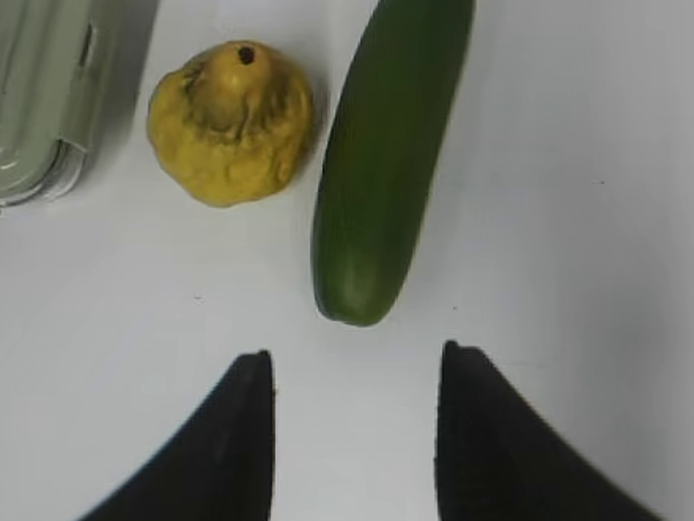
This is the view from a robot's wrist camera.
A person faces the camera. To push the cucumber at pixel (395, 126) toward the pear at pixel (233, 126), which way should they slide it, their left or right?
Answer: right
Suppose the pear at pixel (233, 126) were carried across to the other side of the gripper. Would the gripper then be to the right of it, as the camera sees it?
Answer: no
